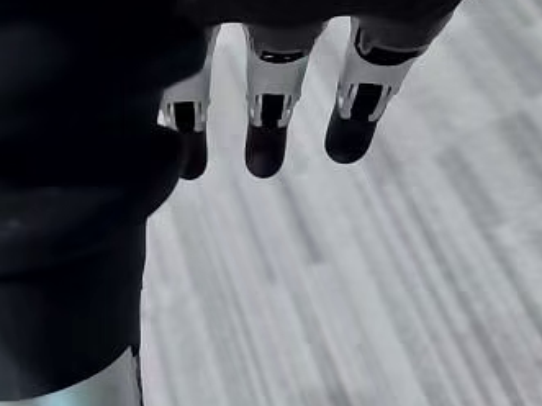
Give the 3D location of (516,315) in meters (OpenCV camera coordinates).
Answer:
(0.262, 0.124, 0.574)

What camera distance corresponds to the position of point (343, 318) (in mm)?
663

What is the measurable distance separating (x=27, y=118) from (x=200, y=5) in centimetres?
2.2

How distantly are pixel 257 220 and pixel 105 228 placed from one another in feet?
2.48

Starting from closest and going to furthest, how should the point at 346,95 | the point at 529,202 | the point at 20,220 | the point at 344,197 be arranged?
the point at 20,220, the point at 346,95, the point at 529,202, the point at 344,197

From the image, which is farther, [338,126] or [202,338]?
[202,338]

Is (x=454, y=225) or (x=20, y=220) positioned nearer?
(x=20, y=220)

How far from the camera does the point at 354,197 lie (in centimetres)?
72.9

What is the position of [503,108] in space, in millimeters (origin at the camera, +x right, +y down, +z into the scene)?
(275, -108, 680)

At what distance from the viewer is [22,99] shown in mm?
41

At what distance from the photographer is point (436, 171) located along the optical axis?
2.247 ft

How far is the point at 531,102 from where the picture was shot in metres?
0.67

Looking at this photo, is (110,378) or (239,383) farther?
(239,383)

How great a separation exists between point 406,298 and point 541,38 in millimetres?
354

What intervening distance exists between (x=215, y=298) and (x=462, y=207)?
0.38m

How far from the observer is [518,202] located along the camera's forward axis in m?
0.62

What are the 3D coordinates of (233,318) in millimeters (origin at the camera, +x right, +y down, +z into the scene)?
(-58, 179, 754)

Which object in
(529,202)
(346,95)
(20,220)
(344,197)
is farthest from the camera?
(344,197)

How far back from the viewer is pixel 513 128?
66.4 cm

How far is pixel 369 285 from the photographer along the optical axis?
2.176ft

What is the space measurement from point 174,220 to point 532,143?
1.814ft

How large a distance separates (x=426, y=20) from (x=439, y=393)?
0.57 metres

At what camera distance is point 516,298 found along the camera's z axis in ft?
1.91
